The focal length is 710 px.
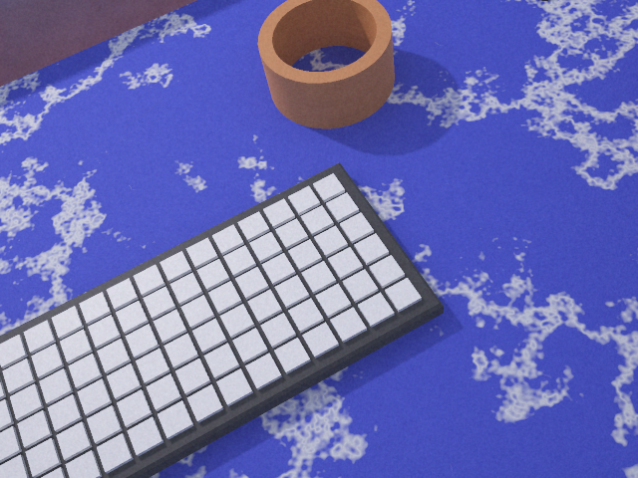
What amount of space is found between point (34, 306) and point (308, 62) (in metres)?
0.275

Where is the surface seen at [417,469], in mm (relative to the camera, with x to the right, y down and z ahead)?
(54, 127, 388)

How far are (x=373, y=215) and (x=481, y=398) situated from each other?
13.5 centimetres

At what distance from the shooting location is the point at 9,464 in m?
0.403

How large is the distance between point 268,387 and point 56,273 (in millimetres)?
183

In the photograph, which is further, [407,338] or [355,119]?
[355,119]

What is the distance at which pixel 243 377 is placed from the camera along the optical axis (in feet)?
1.350

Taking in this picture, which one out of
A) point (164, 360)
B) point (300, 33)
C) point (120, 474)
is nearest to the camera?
point (120, 474)

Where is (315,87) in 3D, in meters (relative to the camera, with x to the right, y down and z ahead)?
(-0.002, -0.105, 0.488)

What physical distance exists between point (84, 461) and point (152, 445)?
1.55 inches

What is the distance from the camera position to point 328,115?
51.1 centimetres

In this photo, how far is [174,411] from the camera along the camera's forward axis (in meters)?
0.406

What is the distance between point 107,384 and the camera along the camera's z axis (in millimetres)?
424

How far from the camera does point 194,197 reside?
1.664ft

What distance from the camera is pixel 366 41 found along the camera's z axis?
21.56 inches

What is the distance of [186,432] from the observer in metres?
0.402

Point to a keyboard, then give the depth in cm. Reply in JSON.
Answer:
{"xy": [206, 336], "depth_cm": 42.9}

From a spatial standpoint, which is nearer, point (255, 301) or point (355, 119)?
point (255, 301)
